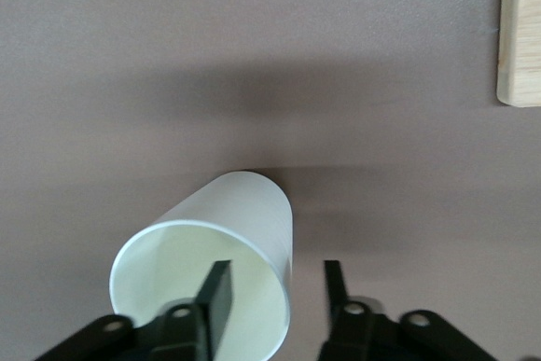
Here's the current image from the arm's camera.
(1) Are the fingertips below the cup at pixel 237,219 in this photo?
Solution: yes
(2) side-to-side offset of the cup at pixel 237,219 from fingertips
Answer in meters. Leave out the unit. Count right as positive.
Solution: -0.015
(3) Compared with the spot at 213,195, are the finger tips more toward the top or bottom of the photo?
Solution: bottom
